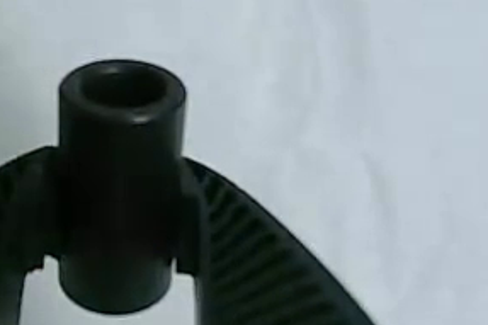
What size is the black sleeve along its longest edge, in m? 0.044
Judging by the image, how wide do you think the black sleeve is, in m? 0.023
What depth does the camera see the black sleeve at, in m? 0.118
